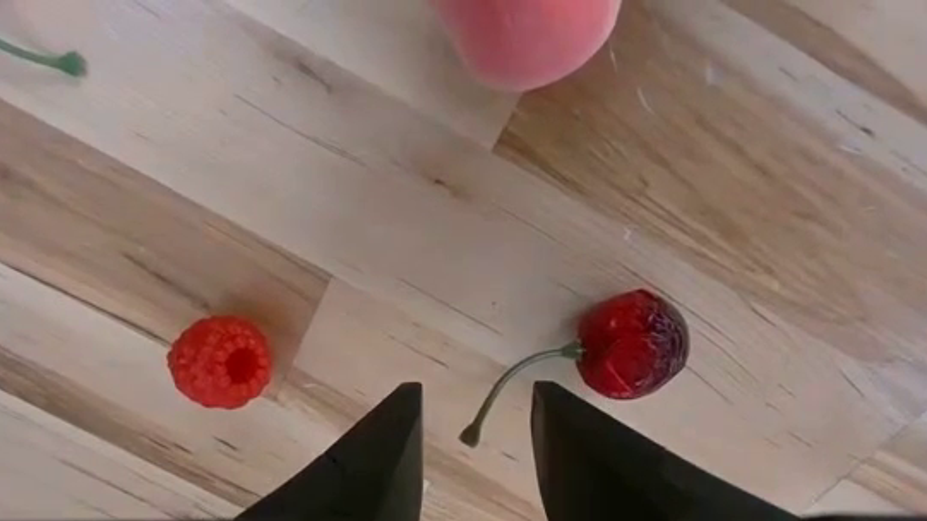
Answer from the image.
If the dark red cherry at pixel column 631, row 345 were exchanged with the raspberry, would the dark red cherry at pixel column 631, row 345 have to travel rightward in the camera's view? -> no
Measured horizontally, which is nearer the right border of the photo: the raspberry or the dark red cherry at pixel column 631, row 345? -> the dark red cherry
If you scatter-plot the objects' pixel coordinates on matplotlib's default y-up axes without inverting them, which of the pink fruit at pixel column 528, row 26 or the dark red cherry at pixel column 631, row 345 is plotted lower? -> the pink fruit
Going from the bottom of the image toward the top, which do you get to later: the dark red cherry at pixel column 631, row 345 or the pink fruit at pixel column 528, row 26? -> the pink fruit
